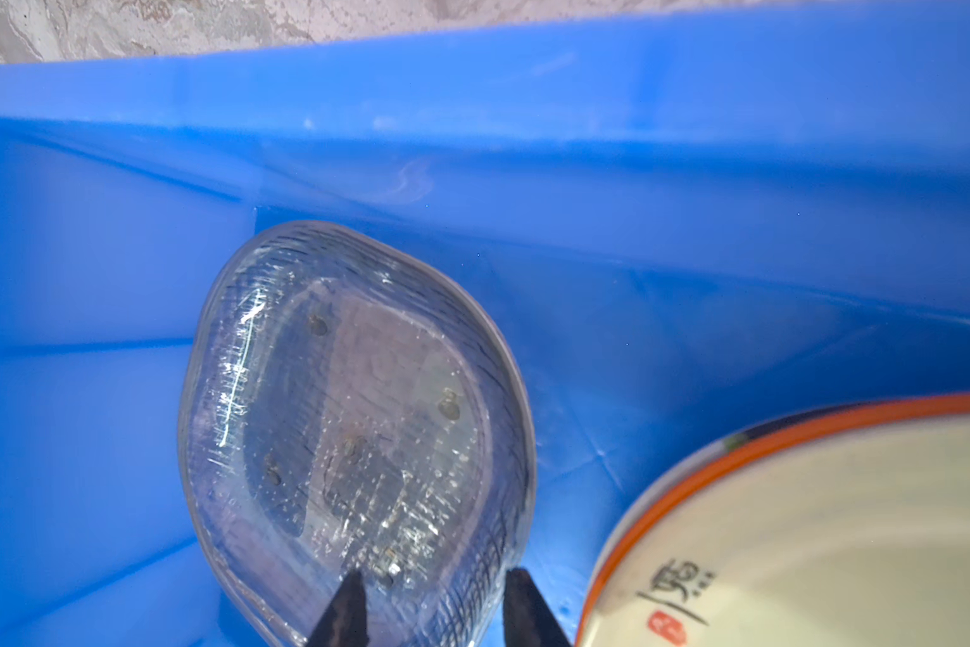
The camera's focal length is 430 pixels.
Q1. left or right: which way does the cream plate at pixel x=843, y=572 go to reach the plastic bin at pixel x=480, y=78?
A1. left

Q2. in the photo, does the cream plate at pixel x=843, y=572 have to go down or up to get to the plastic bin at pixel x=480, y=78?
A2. up

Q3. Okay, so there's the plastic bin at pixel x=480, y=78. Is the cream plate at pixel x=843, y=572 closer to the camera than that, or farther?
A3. farther

